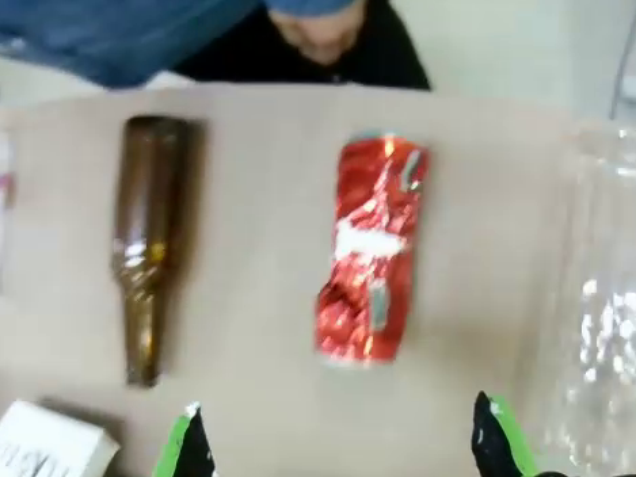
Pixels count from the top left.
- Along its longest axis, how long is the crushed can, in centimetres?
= 12.8
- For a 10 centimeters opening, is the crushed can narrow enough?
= yes
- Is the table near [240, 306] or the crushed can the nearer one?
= crushed can
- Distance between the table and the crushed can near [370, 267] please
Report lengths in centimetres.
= 11.6
